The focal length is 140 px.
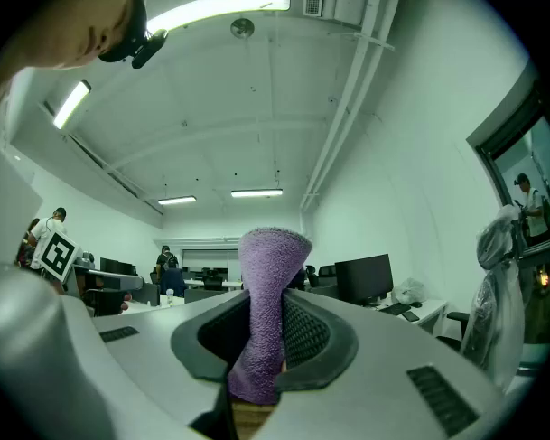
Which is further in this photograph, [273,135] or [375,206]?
[273,135]

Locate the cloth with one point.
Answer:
(263, 308)

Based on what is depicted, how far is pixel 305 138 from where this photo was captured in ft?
7.884

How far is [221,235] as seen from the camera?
13.852ft

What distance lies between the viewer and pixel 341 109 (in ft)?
4.239

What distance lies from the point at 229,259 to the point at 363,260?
406.3 cm

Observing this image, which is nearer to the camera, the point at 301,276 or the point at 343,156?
the point at 343,156

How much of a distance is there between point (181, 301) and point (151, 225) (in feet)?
13.380

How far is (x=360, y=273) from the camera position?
3.495ft

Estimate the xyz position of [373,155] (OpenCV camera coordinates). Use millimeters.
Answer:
(1295, -838, 1491)

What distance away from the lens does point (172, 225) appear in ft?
14.092

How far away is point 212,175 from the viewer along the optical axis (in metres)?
3.185

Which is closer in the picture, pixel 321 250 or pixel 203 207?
pixel 321 250

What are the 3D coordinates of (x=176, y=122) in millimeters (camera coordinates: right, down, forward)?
(-1715, -1743, 1769)

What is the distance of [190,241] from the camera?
3.849 metres

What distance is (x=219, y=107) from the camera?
5.675 ft

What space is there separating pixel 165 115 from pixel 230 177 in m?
2.009

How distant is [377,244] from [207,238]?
4056 mm
